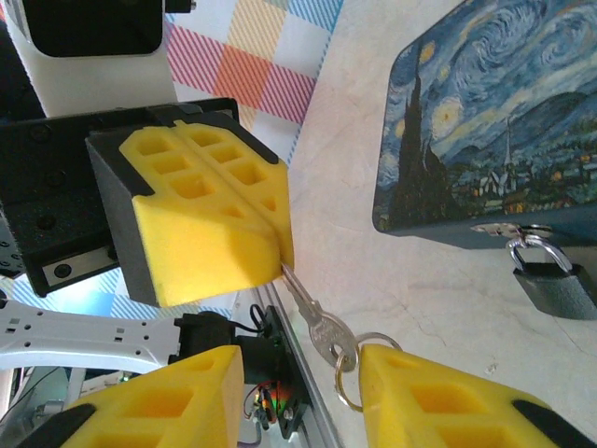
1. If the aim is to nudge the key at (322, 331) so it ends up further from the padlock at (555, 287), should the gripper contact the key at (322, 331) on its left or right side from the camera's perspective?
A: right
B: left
A
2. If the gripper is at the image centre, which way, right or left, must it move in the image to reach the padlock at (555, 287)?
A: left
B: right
B
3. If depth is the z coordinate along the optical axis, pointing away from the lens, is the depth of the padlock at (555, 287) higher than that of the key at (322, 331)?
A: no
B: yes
B
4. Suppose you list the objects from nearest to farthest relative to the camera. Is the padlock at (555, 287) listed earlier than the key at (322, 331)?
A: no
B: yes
A
